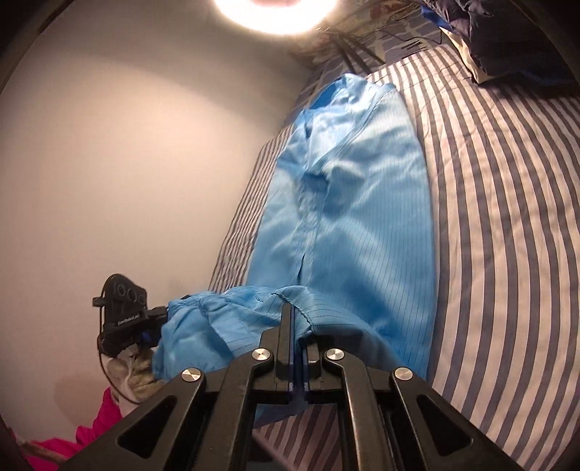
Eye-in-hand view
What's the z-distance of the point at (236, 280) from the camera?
Around 18.2 inches
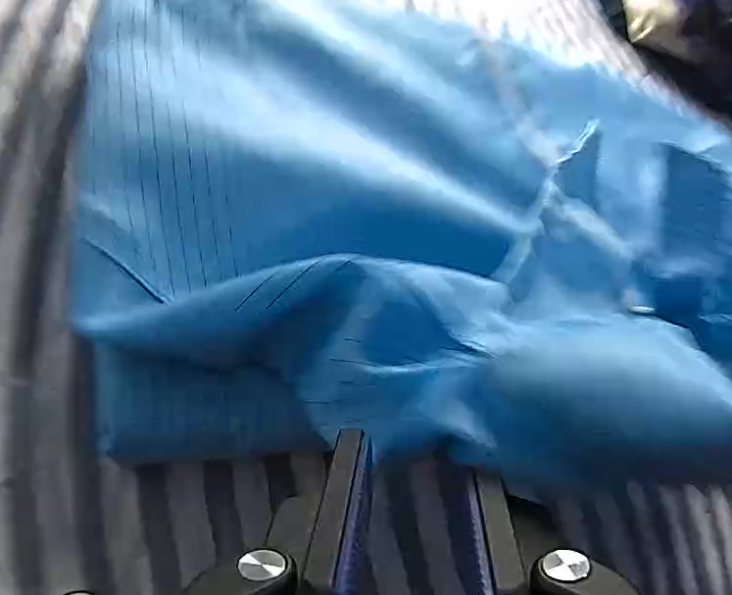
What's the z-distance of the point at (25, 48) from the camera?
Around 9.3 inches
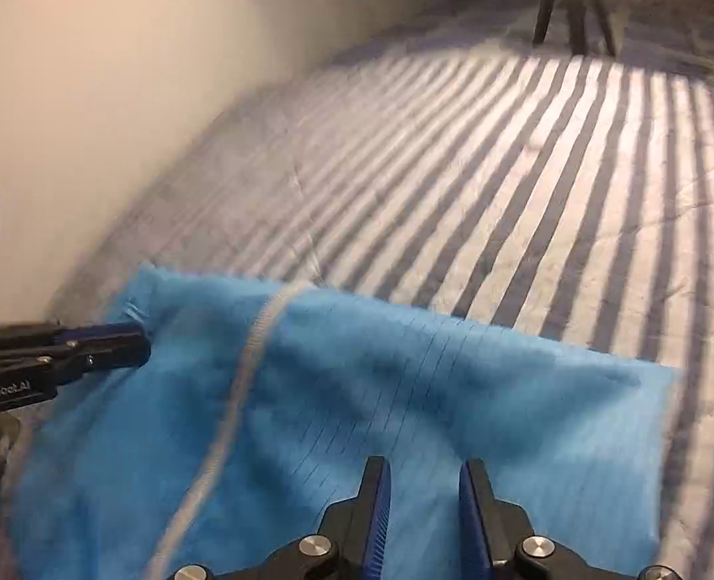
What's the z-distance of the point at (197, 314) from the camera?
Around 8.4 inches
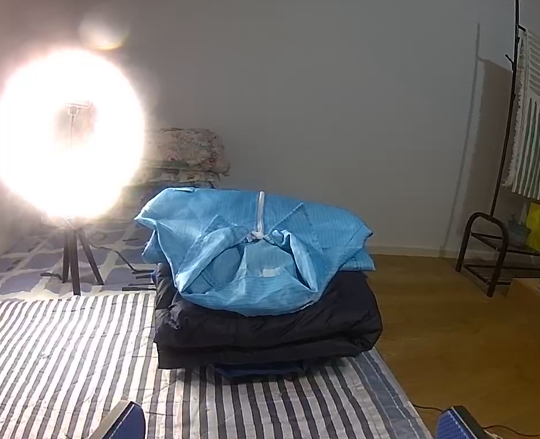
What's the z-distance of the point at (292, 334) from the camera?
Around 15.4 inches
